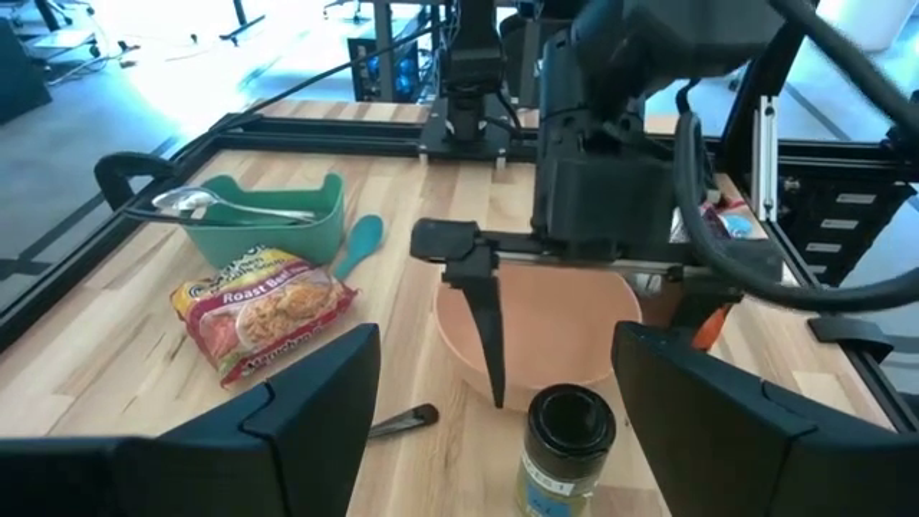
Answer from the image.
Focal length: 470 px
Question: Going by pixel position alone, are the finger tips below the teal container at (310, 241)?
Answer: Yes.

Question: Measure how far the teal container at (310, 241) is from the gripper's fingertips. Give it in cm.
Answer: About 38.2 cm.

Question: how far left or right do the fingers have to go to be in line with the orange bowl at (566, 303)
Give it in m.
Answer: Right: 0.077 m.

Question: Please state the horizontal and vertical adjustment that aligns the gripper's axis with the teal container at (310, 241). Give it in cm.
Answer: Left: 16.0 cm, then down: 8.1 cm.

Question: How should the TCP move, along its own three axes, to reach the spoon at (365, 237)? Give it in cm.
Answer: Left: 11.8 cm, then down: 9.2 cm, then forward: 39.0 cm.

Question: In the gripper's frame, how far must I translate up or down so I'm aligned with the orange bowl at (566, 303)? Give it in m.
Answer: Down: 0.112 m.

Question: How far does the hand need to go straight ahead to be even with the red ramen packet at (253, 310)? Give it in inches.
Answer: About 9.4 in.

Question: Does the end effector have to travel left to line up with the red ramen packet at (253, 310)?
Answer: Yes.

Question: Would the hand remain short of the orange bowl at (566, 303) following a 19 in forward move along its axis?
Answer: No.

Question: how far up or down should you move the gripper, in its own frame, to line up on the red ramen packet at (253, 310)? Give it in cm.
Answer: Down: 10.7 cm.

